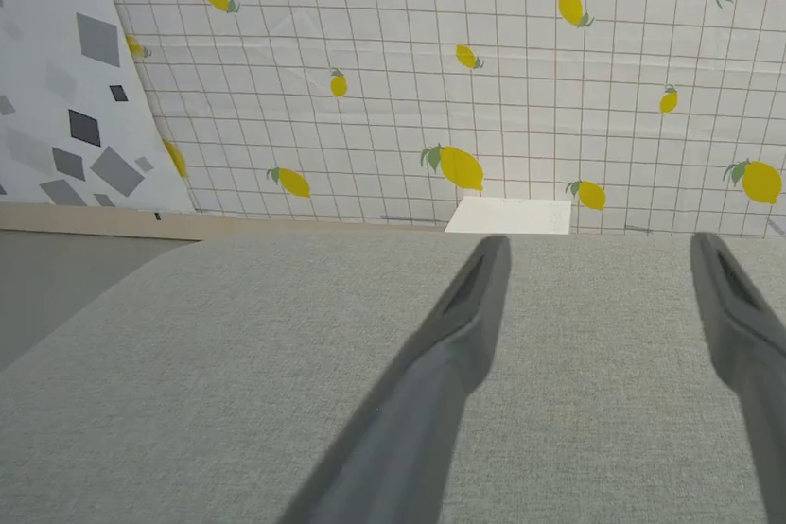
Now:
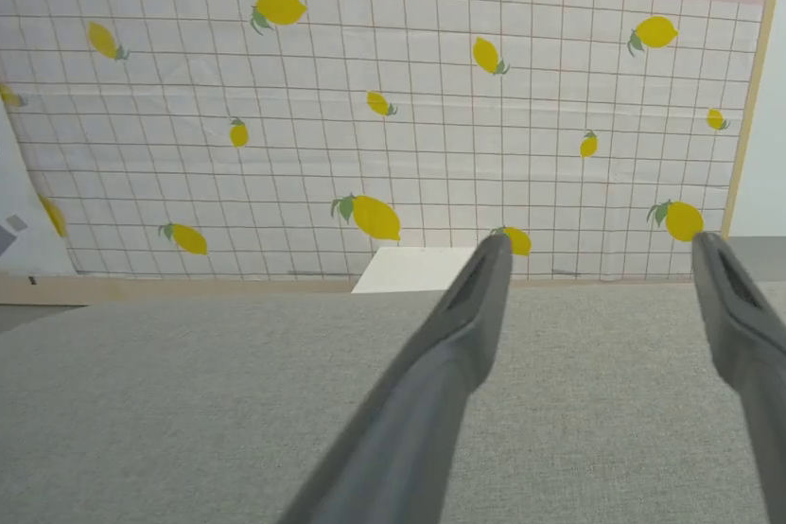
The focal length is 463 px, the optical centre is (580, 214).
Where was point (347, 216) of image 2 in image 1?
[435, 165]
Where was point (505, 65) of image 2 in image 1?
[589, 18]
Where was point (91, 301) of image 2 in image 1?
[208, 236]
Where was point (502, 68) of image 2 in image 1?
[586, 21]
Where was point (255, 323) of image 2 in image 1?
[384, 255]
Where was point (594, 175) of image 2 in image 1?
[672, 132]
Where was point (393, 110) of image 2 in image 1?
[479, 63]
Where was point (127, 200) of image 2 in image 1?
[239, 146]
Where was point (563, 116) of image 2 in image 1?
[644, 71]
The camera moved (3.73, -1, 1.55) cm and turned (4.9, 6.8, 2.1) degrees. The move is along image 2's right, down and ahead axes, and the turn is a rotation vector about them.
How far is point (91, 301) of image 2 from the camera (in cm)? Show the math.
Match in image 1: (208, 236)
Lens distortion: too large to triangulate
Estimated depth ≈ 85.3 cm
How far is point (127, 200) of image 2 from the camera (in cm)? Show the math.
Match in image 1: (239, 146)
Lens distortion: too large to triangulate
Estimated depth ≈ 78.2 cm
